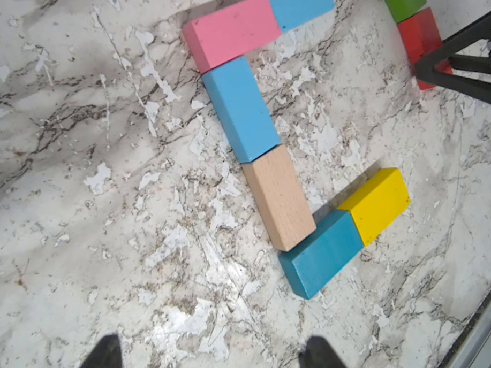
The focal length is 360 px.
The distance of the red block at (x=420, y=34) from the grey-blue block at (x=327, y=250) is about 7.7 in.
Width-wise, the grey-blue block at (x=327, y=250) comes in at 1.3 in.
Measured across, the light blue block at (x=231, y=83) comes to 1.2 in.
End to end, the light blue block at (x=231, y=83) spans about 2.3 in.
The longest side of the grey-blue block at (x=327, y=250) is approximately 2.5 in.
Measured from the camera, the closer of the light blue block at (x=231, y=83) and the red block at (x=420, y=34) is the light blue block.
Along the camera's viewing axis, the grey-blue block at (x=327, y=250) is 9.7 in out.
